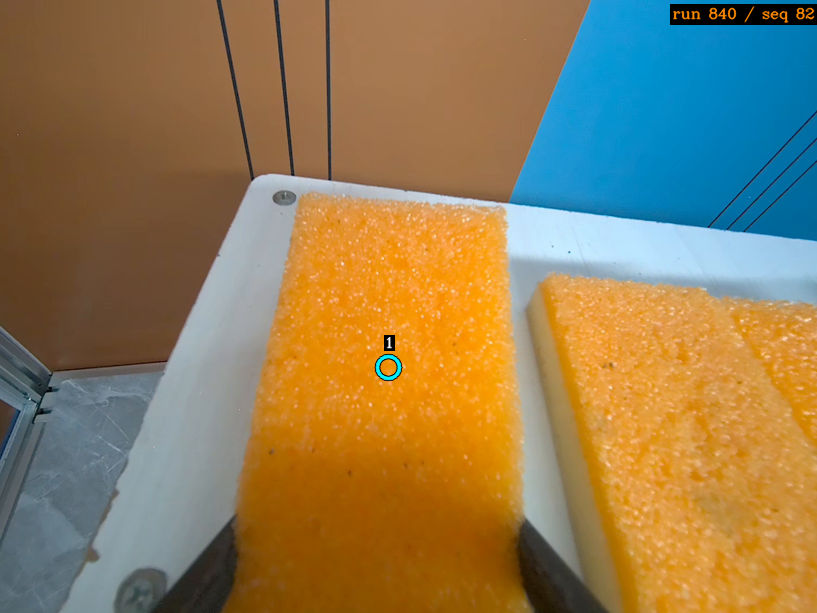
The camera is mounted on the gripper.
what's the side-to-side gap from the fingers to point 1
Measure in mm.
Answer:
The left/right displacement of point 1 relative to the tool tip is 4 mm right.
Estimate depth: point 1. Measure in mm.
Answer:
From the look of it, point 1 is 96 mm from the camera.
